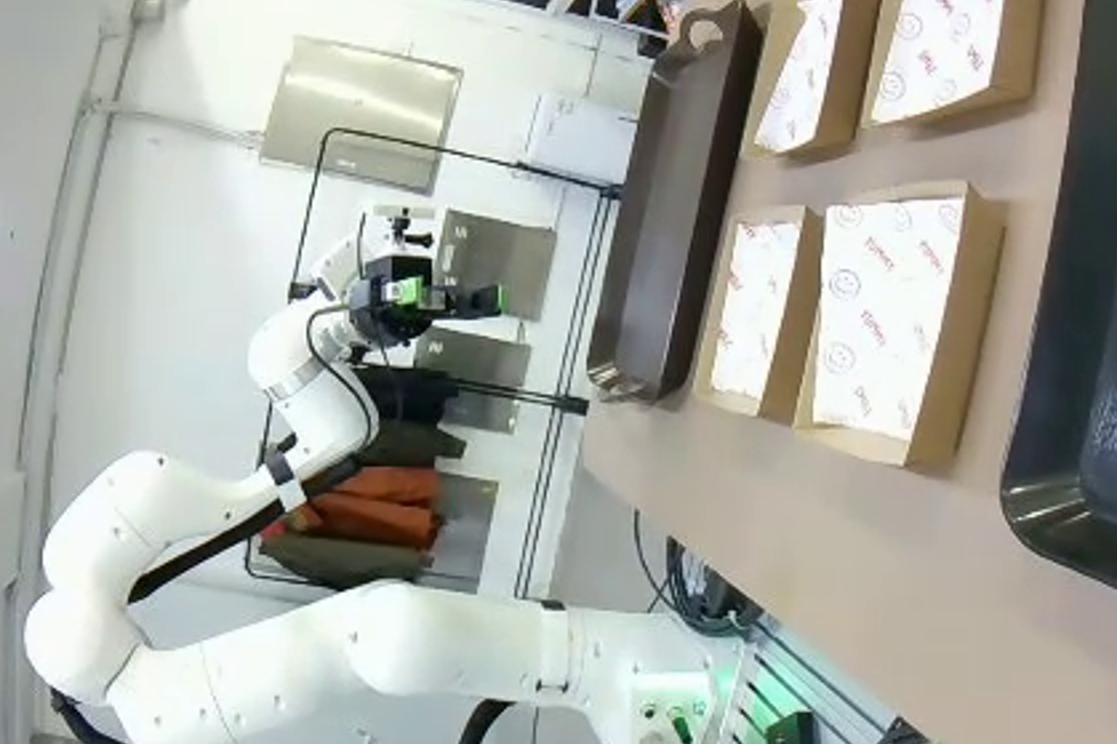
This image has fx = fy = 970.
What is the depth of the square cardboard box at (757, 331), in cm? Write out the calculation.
True size ≈ 15.0 cm
Edge pixels: (741, 414), (782, 210)
Apparent size = √((782 - 741)² + (414 - 210)²) = 208 px
Distance = focal length · true size / apparent size = 970 · 15.0 / 208 = 70.0 cm
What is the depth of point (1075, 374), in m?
0.368
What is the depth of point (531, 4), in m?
4.370
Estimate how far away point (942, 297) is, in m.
0.453
